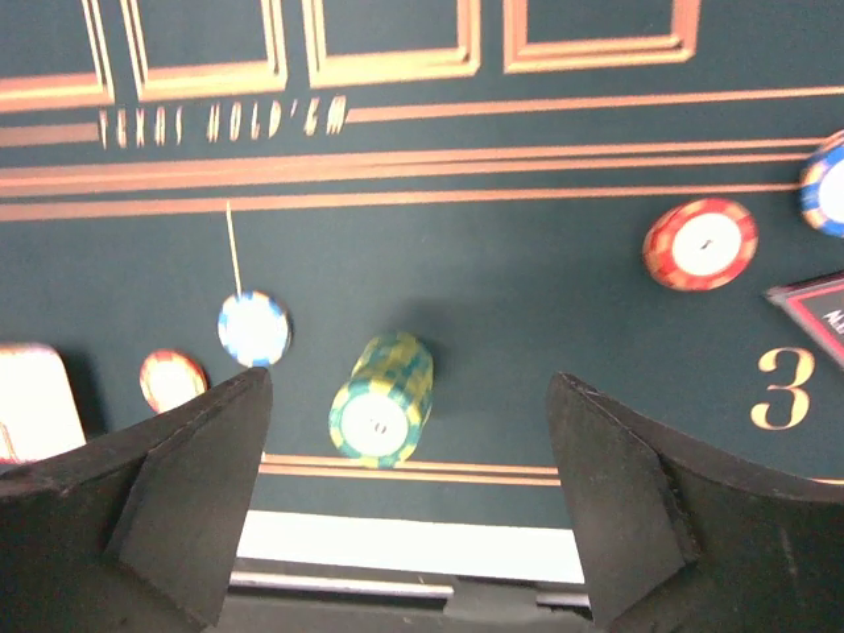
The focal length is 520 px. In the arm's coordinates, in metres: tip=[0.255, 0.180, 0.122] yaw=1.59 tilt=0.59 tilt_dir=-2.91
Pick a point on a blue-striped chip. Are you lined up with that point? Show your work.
Blue-striped chip: at (253, 326)
Where the gripper would land: (446, 283)
Offset right in the image: about -0.104 m
Offset up in the image: about -0.026 m
Image right, in the arm's axes = (cos(yaw), sin(yaw)) = (cos(1.59), sin(1.59)) = (-0.019, 1.000)
Image up, in the arm's axes = (-sin(yaw), cos(yaw)) = (-1.000, -0.019)
Move = offset right * image right + offset up * image up = -0.104 * (-0.019, 1.000) + (-0.026) * (-1.000, -0.019) = (0.028, -0.104) m
New position = tip + move = (0.255, 0.180) + (0.028, -0.104) = (0.283, 0.076) m
Length of the move = sqrt(0.028^2 + (-0.104)^2) = 0.108 m
Lined up (within 0.02 m)? 0.108 >= 0.02, so no
